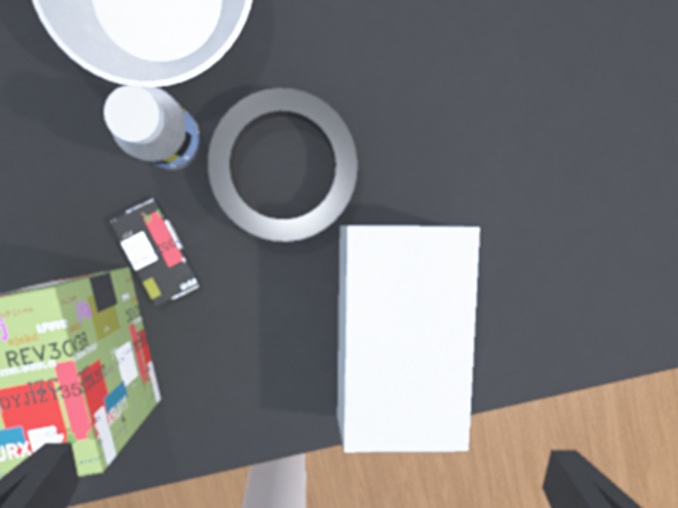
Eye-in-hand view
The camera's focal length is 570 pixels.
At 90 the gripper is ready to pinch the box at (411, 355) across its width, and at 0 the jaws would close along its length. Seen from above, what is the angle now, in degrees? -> 89
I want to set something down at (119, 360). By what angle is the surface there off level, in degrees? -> 90
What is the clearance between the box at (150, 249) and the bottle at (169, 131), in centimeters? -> 2
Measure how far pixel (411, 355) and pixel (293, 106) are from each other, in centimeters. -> 19
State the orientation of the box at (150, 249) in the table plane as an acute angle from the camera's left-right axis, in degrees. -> 65
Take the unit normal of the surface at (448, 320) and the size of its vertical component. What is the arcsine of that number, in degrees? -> 90
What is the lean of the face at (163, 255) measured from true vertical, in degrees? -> 90
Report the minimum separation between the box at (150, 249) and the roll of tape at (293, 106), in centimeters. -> 4
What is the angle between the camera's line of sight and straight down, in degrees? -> 5
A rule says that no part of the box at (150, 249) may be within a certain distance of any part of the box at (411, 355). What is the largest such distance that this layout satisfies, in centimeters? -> 11
